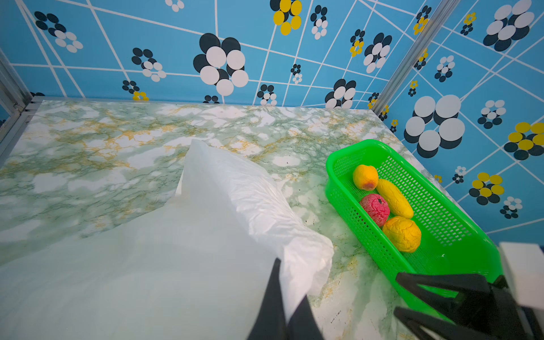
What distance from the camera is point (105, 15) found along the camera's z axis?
41.5 centimetres

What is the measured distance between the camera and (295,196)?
47.0 cm

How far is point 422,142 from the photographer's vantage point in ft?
2.540

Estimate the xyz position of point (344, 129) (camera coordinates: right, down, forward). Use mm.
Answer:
(233, -98, 725)

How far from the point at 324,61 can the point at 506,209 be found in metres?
0.718

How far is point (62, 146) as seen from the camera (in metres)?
0.387

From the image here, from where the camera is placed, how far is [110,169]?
38.5 centimetres

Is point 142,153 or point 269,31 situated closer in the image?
point 142,153

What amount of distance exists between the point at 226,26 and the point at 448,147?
0.833 meters

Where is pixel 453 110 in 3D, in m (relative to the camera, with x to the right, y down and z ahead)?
(0.606, -0.154, 0.678)

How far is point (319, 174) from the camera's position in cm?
54.0

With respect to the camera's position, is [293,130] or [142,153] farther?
[293,130]

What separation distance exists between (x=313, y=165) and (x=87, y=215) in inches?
19.24

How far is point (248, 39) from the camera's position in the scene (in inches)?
21.54

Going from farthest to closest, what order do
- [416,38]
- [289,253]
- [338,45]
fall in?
[416,38], [338,45], [289,253]

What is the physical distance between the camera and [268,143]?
1.849ft

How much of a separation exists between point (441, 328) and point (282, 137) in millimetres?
494

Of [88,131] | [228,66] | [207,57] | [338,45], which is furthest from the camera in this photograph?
[338,45]

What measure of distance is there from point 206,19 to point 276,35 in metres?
0.194

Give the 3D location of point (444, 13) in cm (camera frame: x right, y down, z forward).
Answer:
(56.2, -46.9, 66.1)

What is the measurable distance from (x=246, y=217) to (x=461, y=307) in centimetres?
25.6

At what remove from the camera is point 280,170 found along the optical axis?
1.666ft

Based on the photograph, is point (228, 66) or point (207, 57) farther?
point (228, 66)
